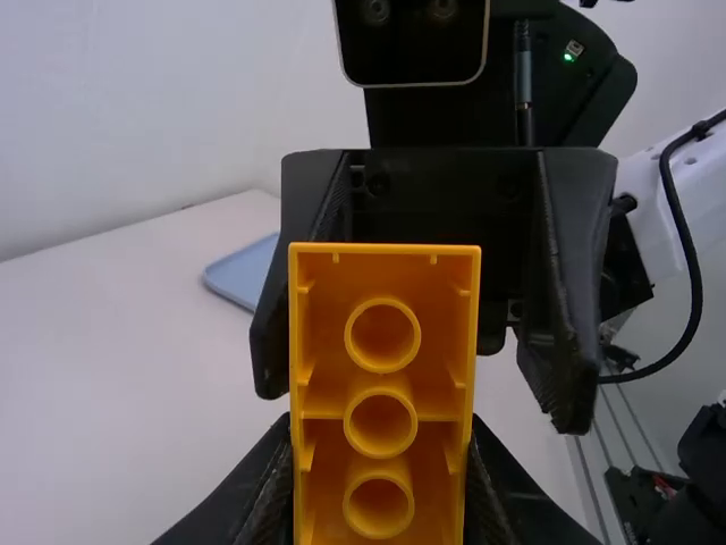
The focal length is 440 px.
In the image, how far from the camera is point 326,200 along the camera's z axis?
11.5 cm

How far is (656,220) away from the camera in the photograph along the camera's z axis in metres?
0.224

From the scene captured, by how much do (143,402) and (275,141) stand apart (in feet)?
2.188

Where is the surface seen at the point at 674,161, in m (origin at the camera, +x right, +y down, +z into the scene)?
(0.159, -0.061, 0.231)

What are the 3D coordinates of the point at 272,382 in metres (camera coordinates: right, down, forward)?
(-0.019, 0.020, 0.084)

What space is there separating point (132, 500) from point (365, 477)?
0.986 feet

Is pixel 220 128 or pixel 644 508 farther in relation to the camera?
pixel 220 128

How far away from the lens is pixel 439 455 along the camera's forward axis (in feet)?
0.276

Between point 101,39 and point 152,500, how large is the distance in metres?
0.463

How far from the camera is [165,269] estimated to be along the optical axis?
561 mm

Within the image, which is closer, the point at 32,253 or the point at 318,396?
the point at 318,396

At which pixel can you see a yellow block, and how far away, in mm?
(387, 273), 79 mm

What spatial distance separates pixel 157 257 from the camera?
1.895 feet

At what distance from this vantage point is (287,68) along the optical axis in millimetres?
840

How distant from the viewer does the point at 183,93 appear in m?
0.625

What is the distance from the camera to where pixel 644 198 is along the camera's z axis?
0.225m

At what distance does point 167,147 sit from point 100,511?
50.8 cm

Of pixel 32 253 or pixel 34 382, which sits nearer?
pixel 34 382
